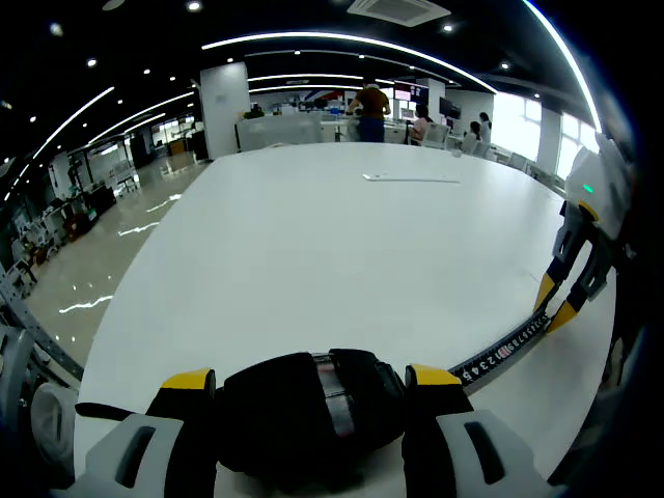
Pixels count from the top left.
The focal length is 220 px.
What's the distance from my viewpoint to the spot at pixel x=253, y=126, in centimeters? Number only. 91.2
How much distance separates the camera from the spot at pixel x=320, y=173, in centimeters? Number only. 51.0
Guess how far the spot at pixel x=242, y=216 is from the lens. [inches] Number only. 13.4
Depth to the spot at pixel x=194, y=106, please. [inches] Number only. 154.4
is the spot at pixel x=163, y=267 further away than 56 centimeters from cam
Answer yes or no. no
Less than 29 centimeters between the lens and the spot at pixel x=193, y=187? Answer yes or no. no
